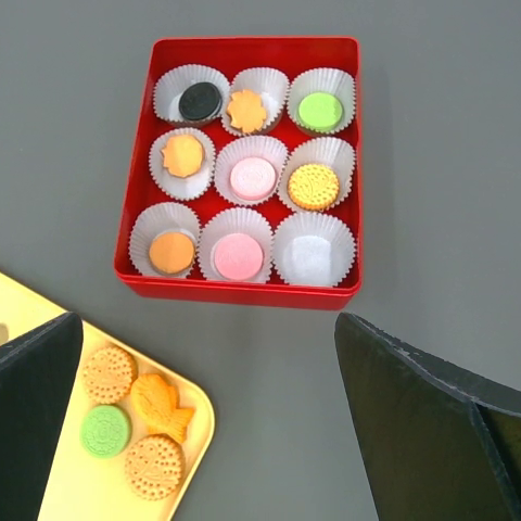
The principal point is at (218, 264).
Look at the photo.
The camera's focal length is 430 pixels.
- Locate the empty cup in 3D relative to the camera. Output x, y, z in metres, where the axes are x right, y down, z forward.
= (0.087, -0.015, 0.393)
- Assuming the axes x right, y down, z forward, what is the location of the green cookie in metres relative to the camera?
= (-0.097, 0.141, 0.360)
